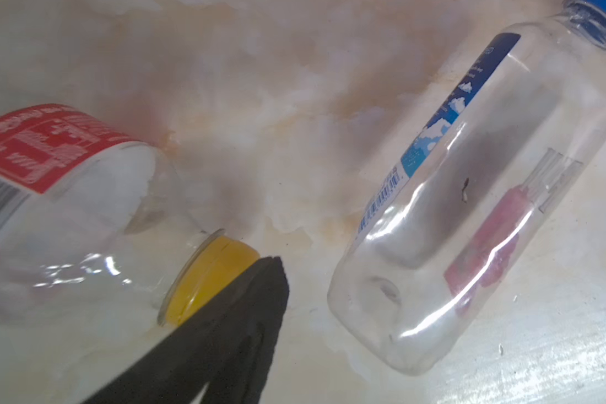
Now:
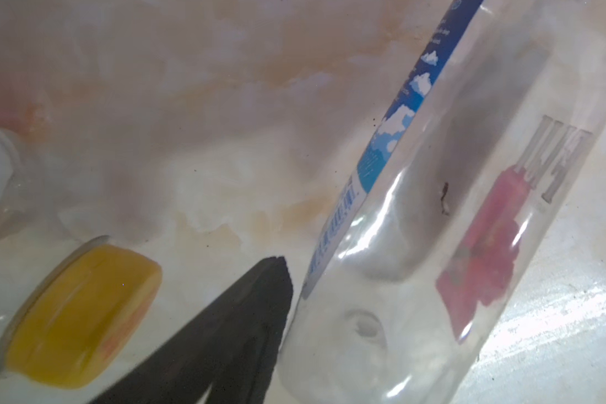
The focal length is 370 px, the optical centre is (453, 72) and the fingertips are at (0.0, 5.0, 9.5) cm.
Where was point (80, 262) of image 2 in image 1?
[211, 245]
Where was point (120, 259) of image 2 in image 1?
[236, 246]
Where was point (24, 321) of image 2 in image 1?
[178, 286]
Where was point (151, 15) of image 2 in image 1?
[253, 64]
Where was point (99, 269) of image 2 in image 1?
[224, 251]
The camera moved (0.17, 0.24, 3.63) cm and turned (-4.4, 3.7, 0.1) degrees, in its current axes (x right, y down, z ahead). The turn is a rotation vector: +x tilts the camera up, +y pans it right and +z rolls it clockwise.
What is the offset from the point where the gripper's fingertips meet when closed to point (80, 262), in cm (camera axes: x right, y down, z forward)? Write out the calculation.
In image 1: (211, 245)
Lens distortion: small
With the camera's turn undone = (211, 245) rotated by (4.4, -3.7, -0.1) degrees = (184, 219)
Shift in x = 184 - 80 = 104 px
Pixels from centre = 184 - 453 = -269 px
Depth = (focal length * move right - pixels from centre * move ahead) / shift = (370 * 0.17 - (-269) * 3.63) / 104 = (62.9 - (-976.47)) / 104 = 1039.37 / 104 = 10.0 cm
Right of the camera ≈ -10.2 cm
Down from the camera ≈ 4.8 cm
Offset = (right, down, depth) - fingertips = (-10.2, 4.8, 10.0) - (0.0, 5.0, 9.5) = (-10.2, -0.2, 0.5) cm
If I closed now, would that point be between the fingertips? no
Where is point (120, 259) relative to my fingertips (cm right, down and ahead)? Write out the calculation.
In image 1: (236, 246)
Lens distortion: small
With the camera's turn undone = (236, 246) rotated by (4.4, -3.7, -0.1) degrees = (211, 219)
Shift in x = 211 - 120 = 91 px
Pixels from centre = 211 - 453 = -242 px
Depth = (focal length * move right - pixels from centre * move ahead) / shift = (370 * 0.17 - (-242) * 3.63) / 91 = (62.9 - (-878.46)) / 91 = 941.36 / 91 = 10.3 cm
Right of the camera ≈ -9.3 cm
Down from the camera ≈ 4.9 cm
Offset = (right, down, depth) - fingertips = (-9.3, 4.9, 10.3) - (0.0, 5.0, 9.5) = (-9.3, -0.1, 0.8) cm
If I closed now, would that point be between the fingertips? no
